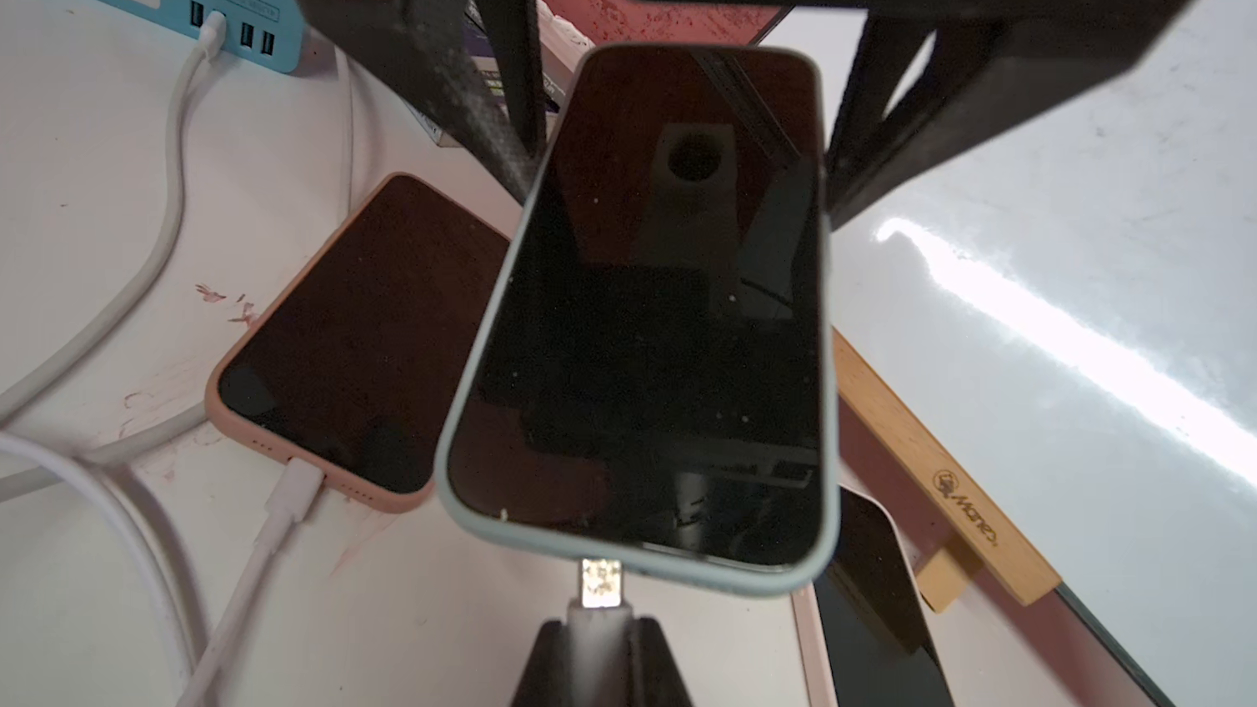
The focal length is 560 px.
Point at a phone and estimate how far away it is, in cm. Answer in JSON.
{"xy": [638, 438], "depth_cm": 10.1}
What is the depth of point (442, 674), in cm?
15.8
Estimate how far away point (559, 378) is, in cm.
10.8
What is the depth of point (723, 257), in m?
0.121
